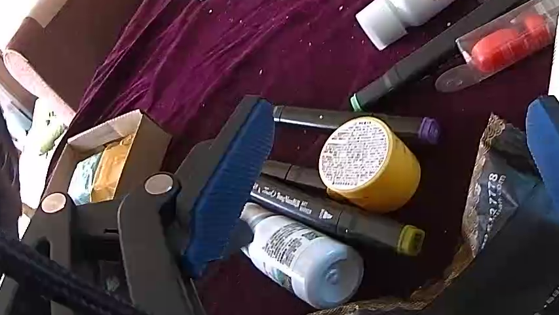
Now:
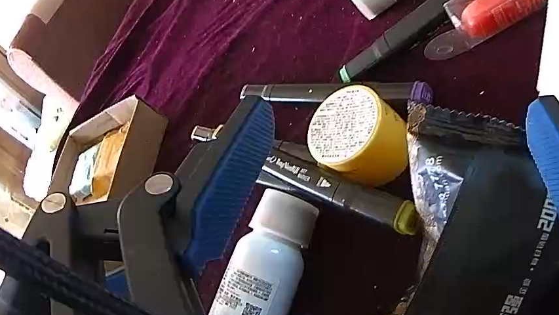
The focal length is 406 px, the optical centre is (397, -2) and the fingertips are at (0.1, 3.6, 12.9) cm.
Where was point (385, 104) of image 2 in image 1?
[396, 136]
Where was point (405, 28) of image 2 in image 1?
[417, 60]
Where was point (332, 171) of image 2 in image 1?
[340, 199]
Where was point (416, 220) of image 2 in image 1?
[422, 240]
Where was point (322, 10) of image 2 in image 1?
[331, 37]
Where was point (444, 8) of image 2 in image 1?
[456, 43]
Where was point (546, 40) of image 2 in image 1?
[552, 76]
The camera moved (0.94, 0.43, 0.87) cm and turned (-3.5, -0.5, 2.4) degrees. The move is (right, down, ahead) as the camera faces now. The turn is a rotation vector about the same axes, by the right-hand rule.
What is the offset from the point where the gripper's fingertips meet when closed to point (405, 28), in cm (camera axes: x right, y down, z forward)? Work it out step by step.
Match in image 1: (417, 60)
Lens distortion: small
Without the rotation = (417, 60) rotated by (3.5, 0.5, -2.4) degrees = (422, 34)
Shift in x = 422 − 405 = 17 px
Pixels from centre = 422 − 397 = 25 px
Depth = (focal length × move right − pixels from centre × move ahead) ÷ shift = (406 × 0.94 − 25 × 0.87) ÷ 17 = (381.64 − 21.75) ÷ 17 = 359.89 ÷ 17 = 21.2 cm
Right of the camera = (x − centre x) × depth ÷ focal length = (405 − 397) × 21.2 ÷ 406 = 0.4 cm
Down from the camera = (y − centre y) × depth ÷ focal length = (28 − (-2)) × 21.2 ÷ 406 = 1.6 cm
Offset = (right, down, depth) − fingertips = (0.4, 1.6, 21.2) − (0.1, 3.6, 12.9) = (0.3, -2.0, 8.3) cm
Would closing now pinch that exact spot? no
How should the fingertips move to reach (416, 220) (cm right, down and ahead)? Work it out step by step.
Match in image 1: (422, 240)
Lens distortion: too large to triangulate
Estimated depth ≈ 13.9 cm
Right of the camera ≈ 0.7 cm
Down from the camera ≈ 8.5 cm
Offset = (right, down, depth) − fingertips = (0.7, 8.5, 13.9) − (0.1, 3.6, 12.9) = (0.6, 4.9, 1.0) cm
Would closing now pinch that exact spot? no
